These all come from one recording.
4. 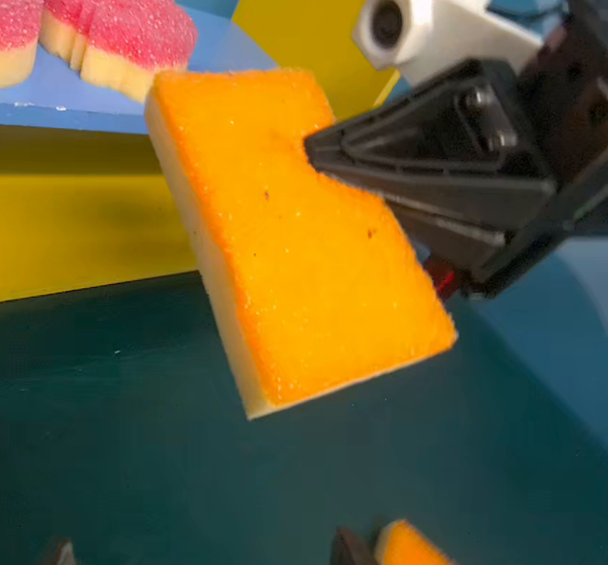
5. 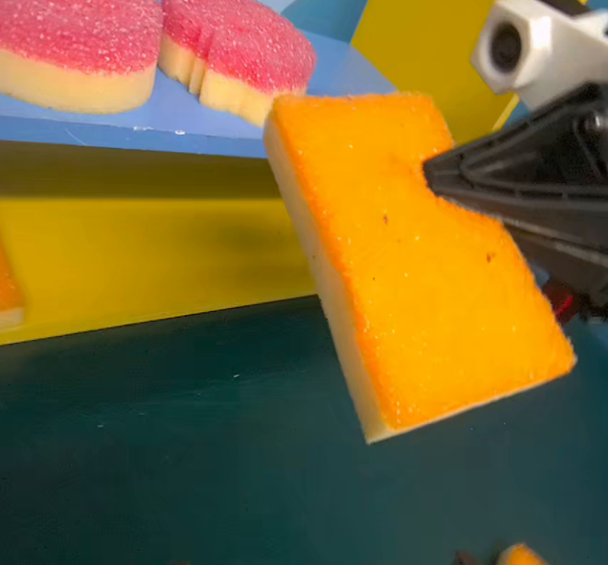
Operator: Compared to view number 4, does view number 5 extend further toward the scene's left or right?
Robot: Left
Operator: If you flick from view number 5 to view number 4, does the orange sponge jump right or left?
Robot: Left
